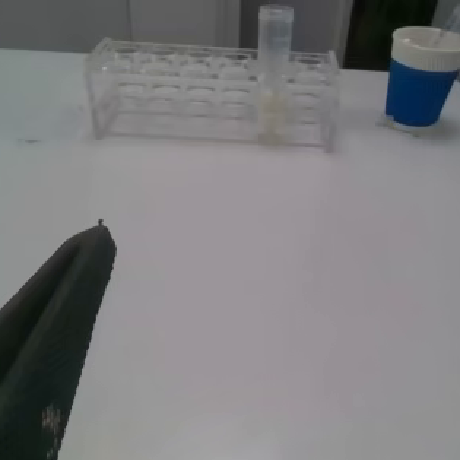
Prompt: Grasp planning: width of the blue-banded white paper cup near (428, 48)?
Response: 6.2 cm

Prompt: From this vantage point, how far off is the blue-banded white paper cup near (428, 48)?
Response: 45.2 cm

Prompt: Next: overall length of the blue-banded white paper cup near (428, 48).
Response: 10.2 cm

